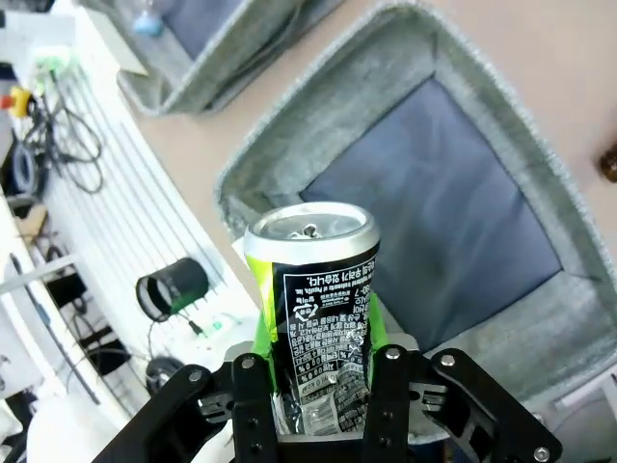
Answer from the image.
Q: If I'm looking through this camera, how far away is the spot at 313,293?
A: ~111 millimetres
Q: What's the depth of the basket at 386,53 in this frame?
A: ~224 millimetres
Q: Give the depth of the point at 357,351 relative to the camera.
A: ~120 millimetres
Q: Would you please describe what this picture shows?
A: A robotic gripper holds a crumpled drinks can above a work area with grey fabric baskets, cables and assorted equipment.
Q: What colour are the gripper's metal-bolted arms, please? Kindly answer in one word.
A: Black
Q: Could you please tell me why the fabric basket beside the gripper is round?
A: It isn't round; it's squarish.
